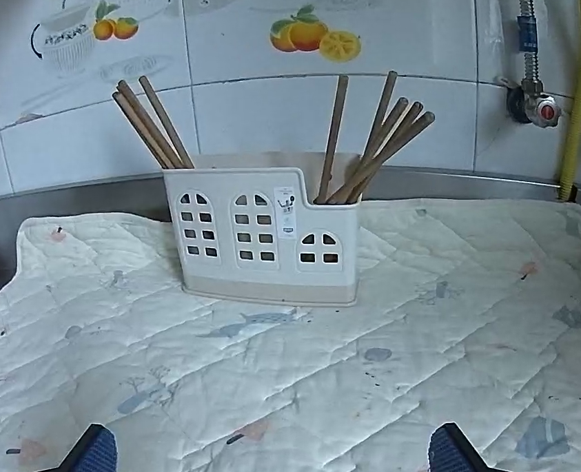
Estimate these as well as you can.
Pixel column 240, row 335 and pixel column 60, row 145: which is further from the camera? Answer in JSON. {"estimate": "pixel column 60, row 145"}
For pixel column 18, row 418 and pixel column 457, row 246, whose distance to the camera is larger? Answer in JSON. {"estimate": "pixel column 457, row 246"}
What's the camera's distance to pixel column 418, row 208 in centimeters? Answer in JSON. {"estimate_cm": 46.3}
nearer the camera? pixel column 221, row 280 or pixel column 49, row 275
Answer in JSON. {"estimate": "pixel column 221, row 280"}
How far would I have to move to get from pixel column 457, row 246 to pixel column 418, row 208 in a straight line in centimeters? Answer in JSON. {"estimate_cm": 6.6}
